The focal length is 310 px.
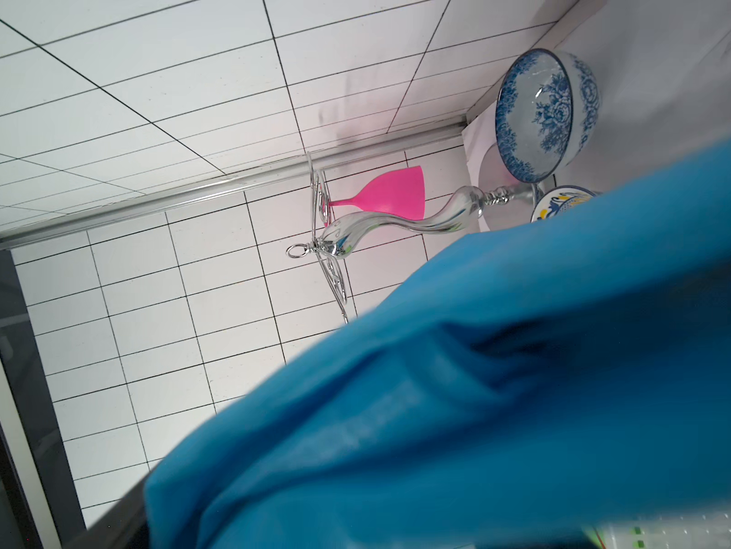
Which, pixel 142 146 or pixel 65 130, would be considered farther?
pixel 142 146

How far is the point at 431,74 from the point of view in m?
0.404

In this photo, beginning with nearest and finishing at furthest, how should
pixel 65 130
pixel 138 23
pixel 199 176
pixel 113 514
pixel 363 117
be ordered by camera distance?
pixel 113 514, pixel 138 23, pixel 65 130, pixel 363 117, pixel 199 176

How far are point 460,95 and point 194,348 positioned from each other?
652mm

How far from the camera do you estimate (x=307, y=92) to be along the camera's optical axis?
36.5cm

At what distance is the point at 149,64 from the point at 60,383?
2.233 ft

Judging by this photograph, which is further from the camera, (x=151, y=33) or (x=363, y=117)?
(x=363, y=117)

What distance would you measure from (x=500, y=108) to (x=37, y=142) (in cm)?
51.9

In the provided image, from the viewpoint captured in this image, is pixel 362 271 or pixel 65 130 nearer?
pixel 65 130

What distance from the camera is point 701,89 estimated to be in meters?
0.243

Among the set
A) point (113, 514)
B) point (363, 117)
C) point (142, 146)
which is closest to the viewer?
point (113, 514)

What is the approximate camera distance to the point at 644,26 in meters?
0.268

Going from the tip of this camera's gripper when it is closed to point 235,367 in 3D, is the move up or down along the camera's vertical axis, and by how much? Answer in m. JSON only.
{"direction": "down", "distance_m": 0.128}

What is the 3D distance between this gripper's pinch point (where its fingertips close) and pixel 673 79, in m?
0.347

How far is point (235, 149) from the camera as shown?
0.471 metres

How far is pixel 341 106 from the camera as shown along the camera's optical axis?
1.392 ft

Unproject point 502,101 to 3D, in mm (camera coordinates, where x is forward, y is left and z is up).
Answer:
(364, -154, 183)

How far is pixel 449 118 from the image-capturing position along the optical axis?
585 millimetres

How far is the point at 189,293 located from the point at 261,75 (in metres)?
0.447

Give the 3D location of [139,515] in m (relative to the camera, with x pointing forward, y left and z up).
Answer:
(0.059, 0.047, -0.046)

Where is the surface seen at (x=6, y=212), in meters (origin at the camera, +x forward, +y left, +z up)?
(0.450, 0.587, 0.094)

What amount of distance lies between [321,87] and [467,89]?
0.243m

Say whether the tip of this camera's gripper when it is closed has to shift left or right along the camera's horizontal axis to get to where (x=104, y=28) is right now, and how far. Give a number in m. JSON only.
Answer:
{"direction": "left", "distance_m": 0.181}

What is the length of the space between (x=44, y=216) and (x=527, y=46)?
81.5cm

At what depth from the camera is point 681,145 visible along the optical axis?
26.0 centimetres

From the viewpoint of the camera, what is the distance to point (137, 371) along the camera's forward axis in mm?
597

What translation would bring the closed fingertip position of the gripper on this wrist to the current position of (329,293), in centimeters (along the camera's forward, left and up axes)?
(52.9, 6.9, 1.6)
